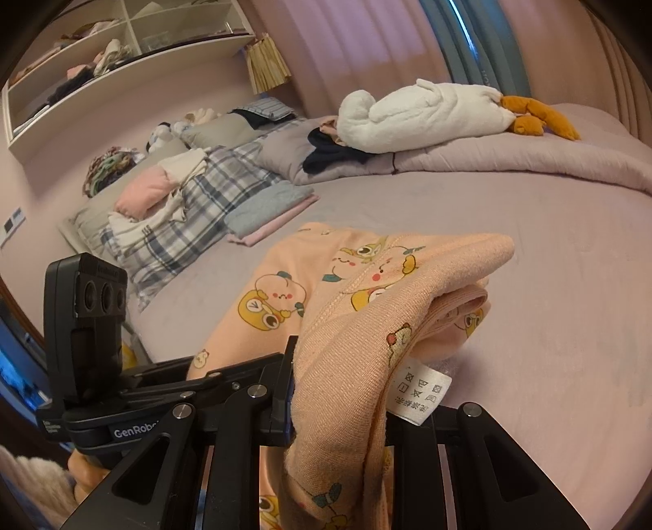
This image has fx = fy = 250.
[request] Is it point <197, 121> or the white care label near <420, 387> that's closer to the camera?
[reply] the white care label near <420, 387>
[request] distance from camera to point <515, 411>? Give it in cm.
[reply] 14.3 centimeters
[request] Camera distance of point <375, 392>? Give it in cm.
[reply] 6.2 centimeters
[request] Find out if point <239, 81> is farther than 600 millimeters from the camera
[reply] yes
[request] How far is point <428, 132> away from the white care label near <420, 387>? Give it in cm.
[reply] 65.6 centimeters
